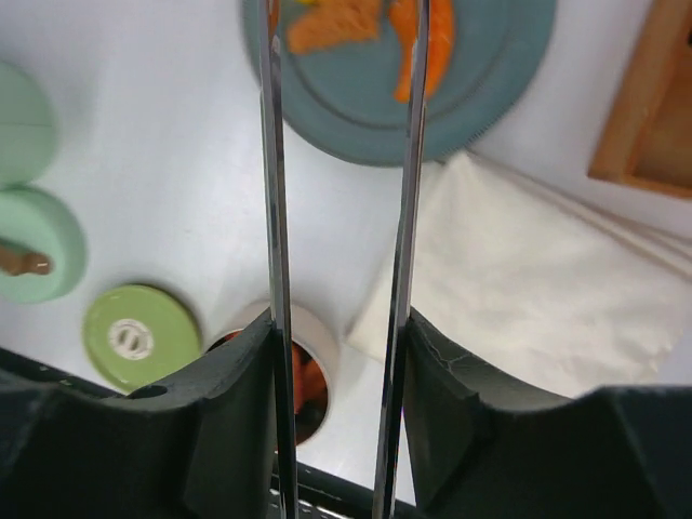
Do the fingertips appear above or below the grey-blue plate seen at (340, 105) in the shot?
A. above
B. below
B
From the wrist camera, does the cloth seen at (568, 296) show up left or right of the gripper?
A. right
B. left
A
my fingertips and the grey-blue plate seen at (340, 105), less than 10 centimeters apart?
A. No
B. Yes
A
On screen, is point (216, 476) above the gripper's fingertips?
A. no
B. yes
A
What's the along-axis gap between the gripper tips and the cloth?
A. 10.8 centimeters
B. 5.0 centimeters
A
